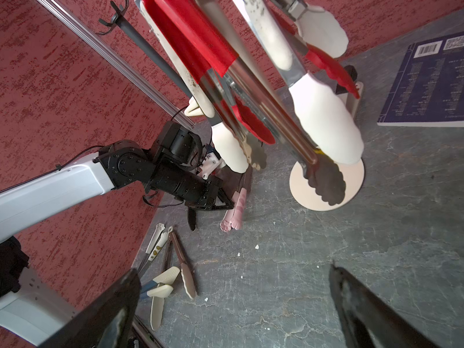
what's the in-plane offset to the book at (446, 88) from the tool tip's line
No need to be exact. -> Right: 344 mm and up: 57 mm.
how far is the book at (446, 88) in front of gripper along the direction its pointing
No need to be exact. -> 278 mm.
